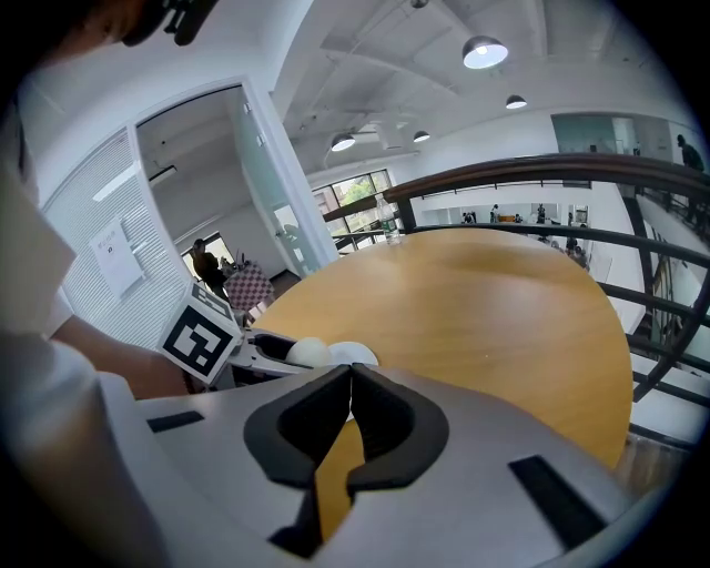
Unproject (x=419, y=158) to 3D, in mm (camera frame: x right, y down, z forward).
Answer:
(2626, -4885, 5612)

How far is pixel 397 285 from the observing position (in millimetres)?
435

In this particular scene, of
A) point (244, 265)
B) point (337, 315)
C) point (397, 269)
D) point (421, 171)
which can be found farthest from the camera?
point (421, 171)

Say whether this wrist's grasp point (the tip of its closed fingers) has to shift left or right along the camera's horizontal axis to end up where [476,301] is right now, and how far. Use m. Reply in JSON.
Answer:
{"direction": "right", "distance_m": 0.241}

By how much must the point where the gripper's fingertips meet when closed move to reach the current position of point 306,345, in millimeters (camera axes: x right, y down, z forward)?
(-65, 47, 130)

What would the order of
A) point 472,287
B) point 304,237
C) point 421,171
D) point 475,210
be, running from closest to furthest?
point 472,287 → point 304,237 → point 475,210 → point 421,171

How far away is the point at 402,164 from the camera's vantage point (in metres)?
5.982

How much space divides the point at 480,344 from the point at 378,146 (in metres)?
6.455

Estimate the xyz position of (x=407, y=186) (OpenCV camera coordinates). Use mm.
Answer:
(246, -429, 699)

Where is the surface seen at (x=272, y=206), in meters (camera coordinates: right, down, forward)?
(-0.889, -0.783, 1.618)

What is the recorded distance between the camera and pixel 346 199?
16.721 ft

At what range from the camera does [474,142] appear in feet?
12.638

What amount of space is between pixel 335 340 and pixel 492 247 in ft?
1.626

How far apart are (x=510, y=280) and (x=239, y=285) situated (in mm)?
2972

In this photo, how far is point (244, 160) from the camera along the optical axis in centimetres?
158.6

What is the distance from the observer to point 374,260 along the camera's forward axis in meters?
0.660

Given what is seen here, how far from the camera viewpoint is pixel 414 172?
5.979 m

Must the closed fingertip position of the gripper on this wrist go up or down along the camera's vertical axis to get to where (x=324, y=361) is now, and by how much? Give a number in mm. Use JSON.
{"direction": "down", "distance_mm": 68}

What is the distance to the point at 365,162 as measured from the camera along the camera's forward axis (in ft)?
15.778

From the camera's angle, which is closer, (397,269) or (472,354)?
(472,354)

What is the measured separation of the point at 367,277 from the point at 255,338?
0.389 metres

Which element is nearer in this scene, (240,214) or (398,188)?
(398,188)

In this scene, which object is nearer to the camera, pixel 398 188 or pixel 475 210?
pixel 398 188

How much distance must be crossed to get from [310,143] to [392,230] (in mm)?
4567

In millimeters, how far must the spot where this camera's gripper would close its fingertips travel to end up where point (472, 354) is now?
207

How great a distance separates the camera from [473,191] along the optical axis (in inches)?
179.85

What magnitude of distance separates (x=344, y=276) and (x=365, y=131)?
187.40 inches
